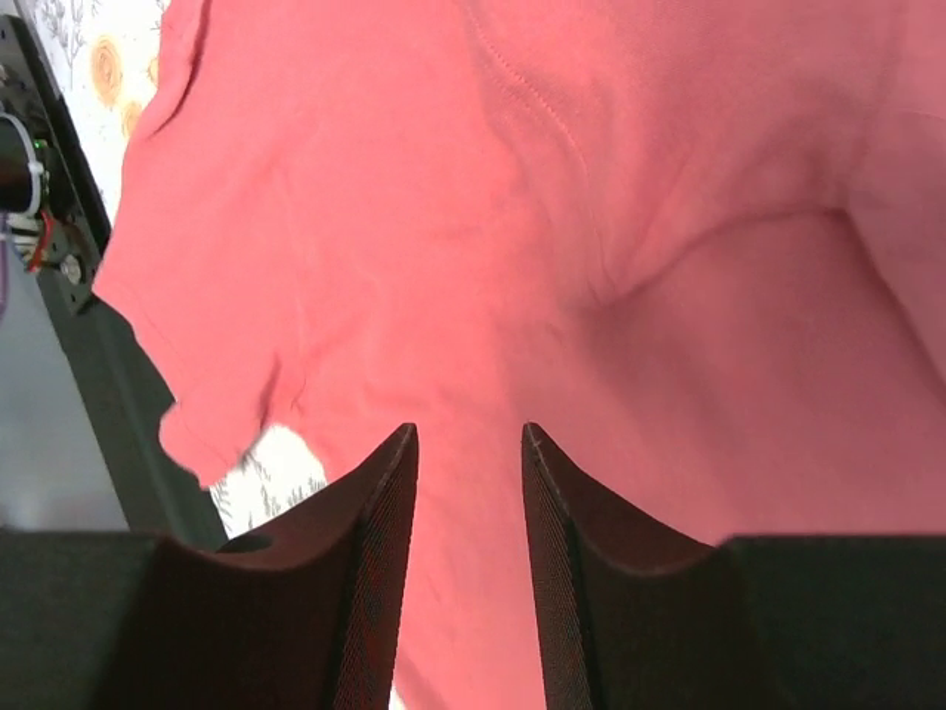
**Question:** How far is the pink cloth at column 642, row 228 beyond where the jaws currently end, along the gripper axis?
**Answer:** 6.7 cm forward.

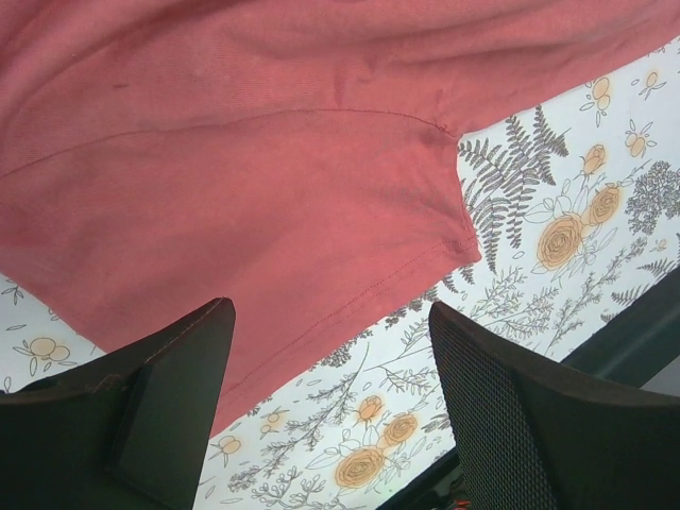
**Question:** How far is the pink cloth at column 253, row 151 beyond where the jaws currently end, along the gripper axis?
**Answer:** 7.5 cm forward.

